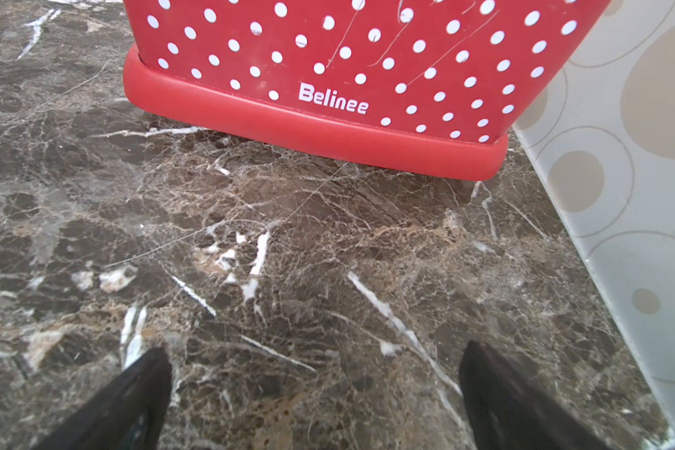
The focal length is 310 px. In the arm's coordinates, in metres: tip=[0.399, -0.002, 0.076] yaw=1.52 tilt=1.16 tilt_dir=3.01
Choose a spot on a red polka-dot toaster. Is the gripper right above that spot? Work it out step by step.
Red polka-dot toaster: at (331, 10)
Where the gripper would land: (292, 392)
Offset right in the image ≈ -0.005 m, ignoring height (the point only appears right of the landing spot because of the viewpoint)
Offset up in the image ≈ 0.136 m
Image right, in the arm's axes = (cos(yaw), sin(yaw)) = (cos(1.52), sin(1.52)) = (0.051, 0.999)
Image up, in the arm's axes = (-sin(yaw), cos(yaw)) = (-0.999, 0.051)
Move = offset right × image right + offset up × image up = -0.005 × (0.051, 0.999) + 0.136 × (-0.999, 0.051) = (-0.136, 0.002) m
New position = tip + move = (0.399, -0.002) + (-0.136, 0.002) = (0.263, 0.000) m
Length of the move = √((-0.136)² + 0.002²) = 0.136 m
Lined up (within 0.02 m)? 0.136 ≥ 0.02, so no
